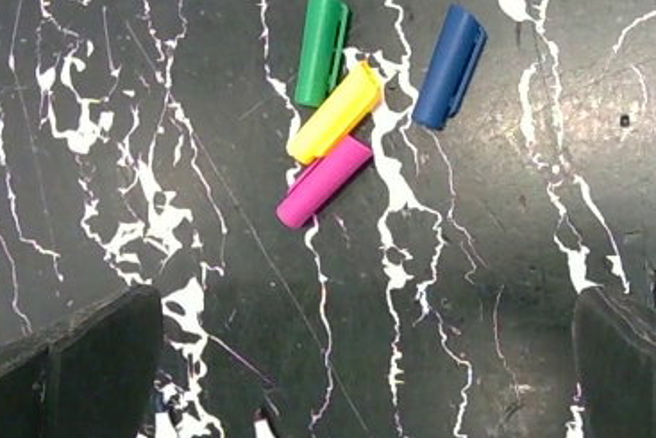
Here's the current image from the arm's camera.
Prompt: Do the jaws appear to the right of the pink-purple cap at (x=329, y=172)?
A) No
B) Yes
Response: B

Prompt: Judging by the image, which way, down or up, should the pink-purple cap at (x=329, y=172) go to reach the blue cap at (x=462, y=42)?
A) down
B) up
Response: B

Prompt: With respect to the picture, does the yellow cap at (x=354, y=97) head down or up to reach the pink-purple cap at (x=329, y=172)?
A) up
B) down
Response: B

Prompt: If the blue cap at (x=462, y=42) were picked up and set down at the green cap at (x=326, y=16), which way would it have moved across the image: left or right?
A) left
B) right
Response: A

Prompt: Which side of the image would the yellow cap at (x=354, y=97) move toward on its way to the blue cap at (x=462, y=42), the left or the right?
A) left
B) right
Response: B

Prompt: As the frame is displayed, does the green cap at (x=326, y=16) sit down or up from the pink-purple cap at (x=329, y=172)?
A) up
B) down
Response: A

